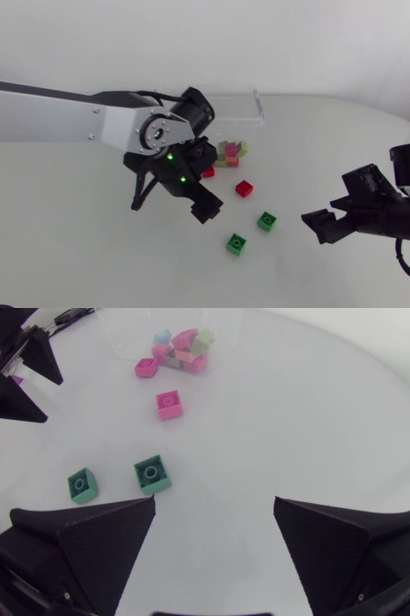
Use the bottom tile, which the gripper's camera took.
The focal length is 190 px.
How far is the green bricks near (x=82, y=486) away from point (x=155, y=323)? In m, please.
0.259 m.
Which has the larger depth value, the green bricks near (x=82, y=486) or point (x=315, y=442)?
Point (x=315, y=442).
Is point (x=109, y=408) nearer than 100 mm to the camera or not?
No.
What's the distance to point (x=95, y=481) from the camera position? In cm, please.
21.3 cm.
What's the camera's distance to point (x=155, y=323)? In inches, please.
9.6 in.
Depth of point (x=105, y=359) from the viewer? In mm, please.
357 mm.
